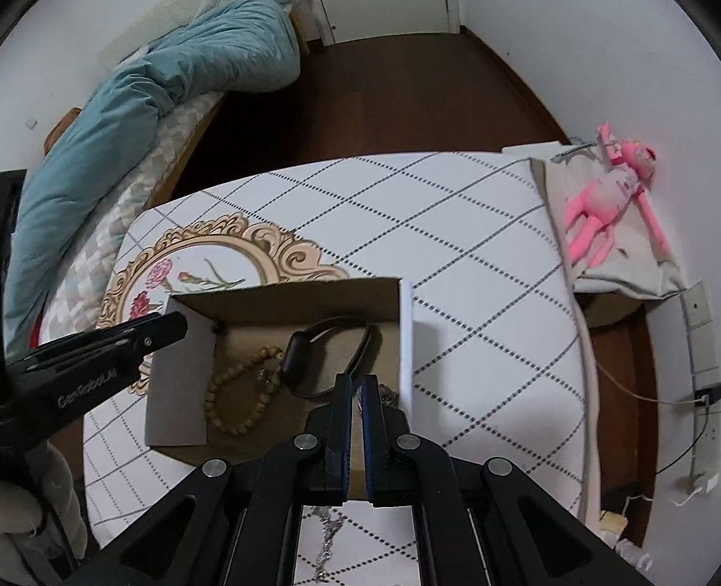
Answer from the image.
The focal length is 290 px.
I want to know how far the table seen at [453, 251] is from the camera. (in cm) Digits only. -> 23.9
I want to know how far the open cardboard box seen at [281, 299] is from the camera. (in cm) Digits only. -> 19.3
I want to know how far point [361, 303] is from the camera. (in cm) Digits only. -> 19.2
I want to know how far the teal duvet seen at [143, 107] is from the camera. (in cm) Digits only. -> 37.4
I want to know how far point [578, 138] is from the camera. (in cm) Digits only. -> 65.7
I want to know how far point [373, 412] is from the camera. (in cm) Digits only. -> 9.1
